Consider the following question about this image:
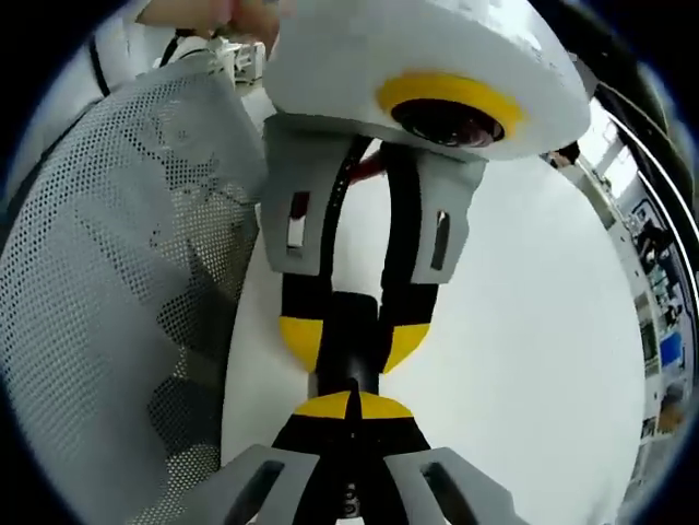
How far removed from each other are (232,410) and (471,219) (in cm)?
29.9

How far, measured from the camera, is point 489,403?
14.7 cm

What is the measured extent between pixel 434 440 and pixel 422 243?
139mm

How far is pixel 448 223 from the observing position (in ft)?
0.310

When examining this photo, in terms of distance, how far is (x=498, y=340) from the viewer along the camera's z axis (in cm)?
17.4

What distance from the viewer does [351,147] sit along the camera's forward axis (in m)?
0.074

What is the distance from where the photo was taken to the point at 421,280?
0.349ft

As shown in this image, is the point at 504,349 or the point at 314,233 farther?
the point at 504,349

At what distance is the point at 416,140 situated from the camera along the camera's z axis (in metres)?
0.066

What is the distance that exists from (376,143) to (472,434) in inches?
13.81

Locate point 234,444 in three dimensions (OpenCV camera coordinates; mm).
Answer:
(-76, 107, 107)

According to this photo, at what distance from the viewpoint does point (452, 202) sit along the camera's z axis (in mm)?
88

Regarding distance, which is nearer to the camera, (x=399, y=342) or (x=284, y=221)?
(x=284, y=221)

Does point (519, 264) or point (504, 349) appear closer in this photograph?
point (504, 349)

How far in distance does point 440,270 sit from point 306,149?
0.262ft

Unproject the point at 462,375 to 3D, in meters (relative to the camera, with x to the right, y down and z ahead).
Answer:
(0.088, 0.076, 0.155)

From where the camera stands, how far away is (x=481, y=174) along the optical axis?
0.262 feet
